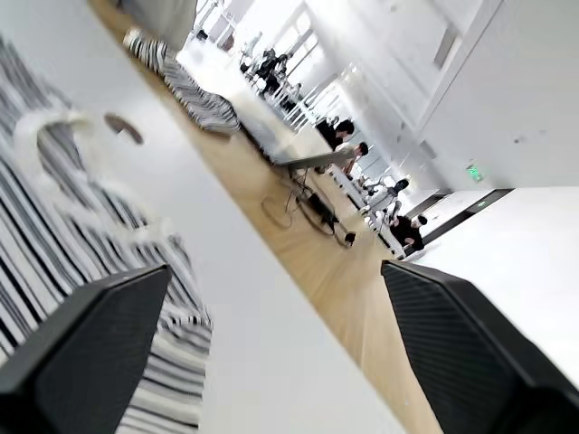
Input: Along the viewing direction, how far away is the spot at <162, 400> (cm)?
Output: About 16.5 centimeters from the camera.
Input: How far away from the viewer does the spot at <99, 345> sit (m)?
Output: 0.063 meters, roughly.
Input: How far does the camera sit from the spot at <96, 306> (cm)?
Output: Roughly 6.1 centimeters.
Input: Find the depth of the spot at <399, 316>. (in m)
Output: Approximately 0.095 meters.
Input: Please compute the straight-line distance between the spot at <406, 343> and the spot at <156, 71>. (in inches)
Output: Estimated: 25.8 inches.
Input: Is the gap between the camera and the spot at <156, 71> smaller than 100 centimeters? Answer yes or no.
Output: yes
